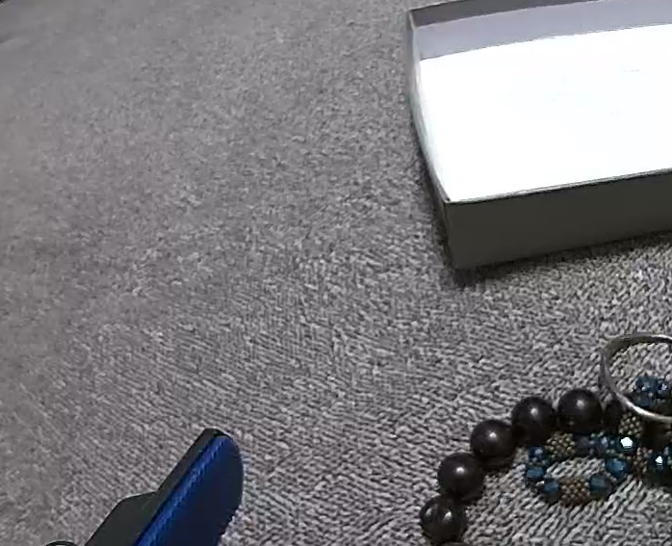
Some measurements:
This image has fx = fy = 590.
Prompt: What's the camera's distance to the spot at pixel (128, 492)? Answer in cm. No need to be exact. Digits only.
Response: 21

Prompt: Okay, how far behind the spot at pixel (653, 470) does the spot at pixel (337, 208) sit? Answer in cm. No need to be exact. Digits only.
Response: 13

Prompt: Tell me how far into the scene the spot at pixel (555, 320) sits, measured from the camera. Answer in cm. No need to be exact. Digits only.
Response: 20

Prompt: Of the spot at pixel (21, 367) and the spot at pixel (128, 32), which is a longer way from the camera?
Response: spot at pixel (128, 32)

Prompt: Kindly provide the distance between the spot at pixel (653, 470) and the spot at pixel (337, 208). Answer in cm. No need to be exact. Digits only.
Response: 18

